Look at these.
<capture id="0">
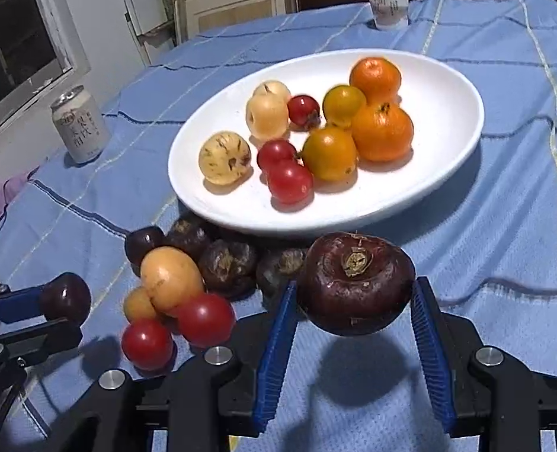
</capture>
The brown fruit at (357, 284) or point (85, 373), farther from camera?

point (85, 373)

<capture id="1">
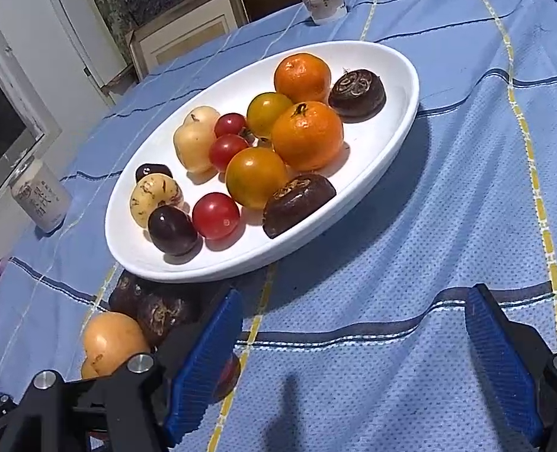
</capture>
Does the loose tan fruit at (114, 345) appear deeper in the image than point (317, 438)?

yes

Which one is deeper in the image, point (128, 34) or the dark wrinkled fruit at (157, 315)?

point (128, 34)

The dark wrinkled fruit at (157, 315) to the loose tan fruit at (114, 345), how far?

3.1 centimeters

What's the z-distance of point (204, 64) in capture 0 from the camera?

58.2 centimeters

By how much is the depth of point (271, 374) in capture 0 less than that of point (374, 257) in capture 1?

9.3 centimeters

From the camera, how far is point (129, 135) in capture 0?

45.0 centimeters

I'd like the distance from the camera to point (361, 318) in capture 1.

15.8 centimeters

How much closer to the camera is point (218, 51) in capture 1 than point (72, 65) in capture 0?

65.7 centimeters

